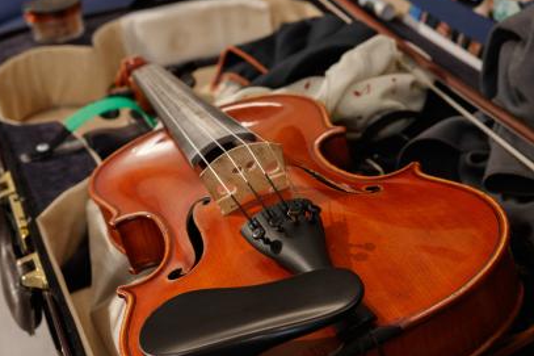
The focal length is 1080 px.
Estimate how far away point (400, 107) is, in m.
0.84
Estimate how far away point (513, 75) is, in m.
0.77
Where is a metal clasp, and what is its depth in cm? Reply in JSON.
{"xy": [15, 208], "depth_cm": 80.2}
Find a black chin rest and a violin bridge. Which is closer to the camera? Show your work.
Black chin rest: at (243, 323), depth: about 55.0 cm
Violin bridge: at (246, 174), depth: about 67.4 cm
Depths: 55.0 < 67.4
Closer to the camera: black chin rest
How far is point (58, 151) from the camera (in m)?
0.88
